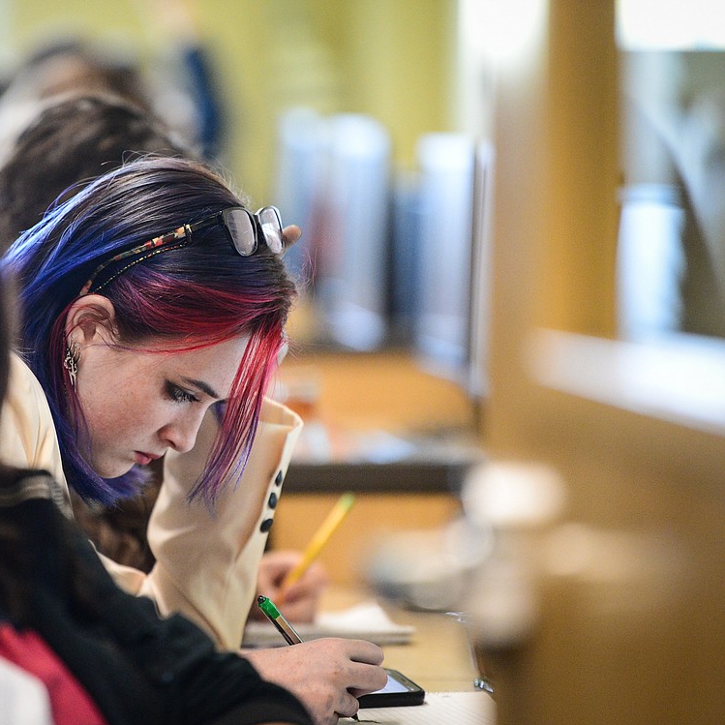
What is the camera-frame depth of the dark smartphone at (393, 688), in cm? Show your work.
Edge pixels: (357, 698), (425, 695)
True span across the view ≈ 6.0 cm
Span in the image = √((425 − 357)² + (698 − 695)²) = 68 px
Focal length ≈ 4570 px
Distance from the camera = focal length × true span ÷ span in the image = 4570 × 6.0 ÷ 68 = 403.2 cm
